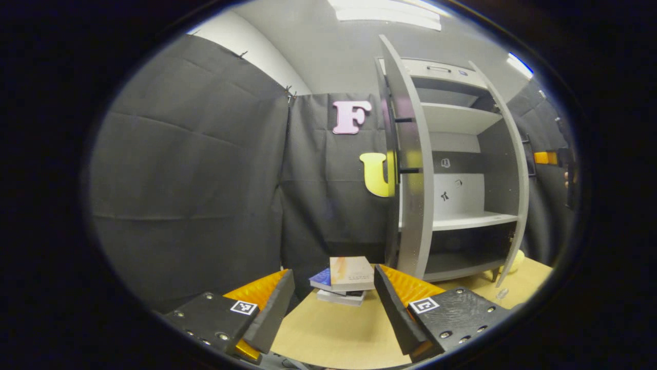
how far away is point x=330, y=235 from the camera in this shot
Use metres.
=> 0.945m.
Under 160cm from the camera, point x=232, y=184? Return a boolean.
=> True
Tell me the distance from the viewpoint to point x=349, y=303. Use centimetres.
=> 46.2cm.
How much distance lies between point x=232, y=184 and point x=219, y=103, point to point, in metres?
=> 0.475m.
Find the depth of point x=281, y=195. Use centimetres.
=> 100.7cm.
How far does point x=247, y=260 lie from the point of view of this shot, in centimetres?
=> 68.5cm.
